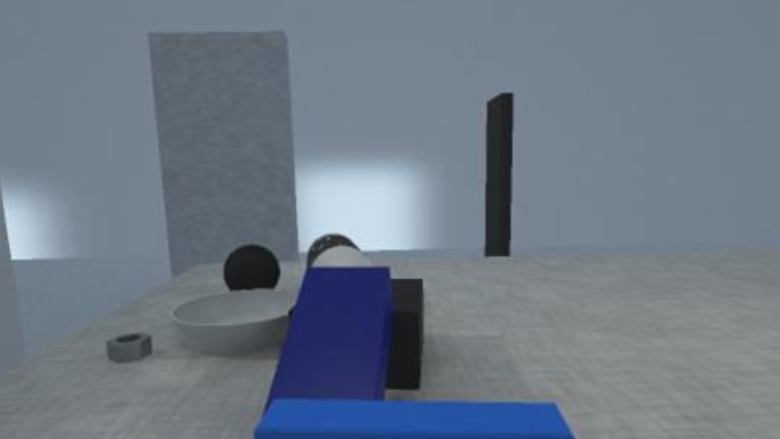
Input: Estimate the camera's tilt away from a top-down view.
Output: About 84°
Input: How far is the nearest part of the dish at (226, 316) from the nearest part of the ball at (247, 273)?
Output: About 43 millimeters
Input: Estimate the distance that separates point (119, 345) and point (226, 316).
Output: About 100 millimeters
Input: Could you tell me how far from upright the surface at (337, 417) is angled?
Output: About 90°
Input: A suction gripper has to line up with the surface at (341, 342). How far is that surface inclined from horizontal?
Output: About 30°
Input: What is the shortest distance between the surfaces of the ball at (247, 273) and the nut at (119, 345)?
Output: About 126 millimeters
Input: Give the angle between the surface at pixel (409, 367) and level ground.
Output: About 90°
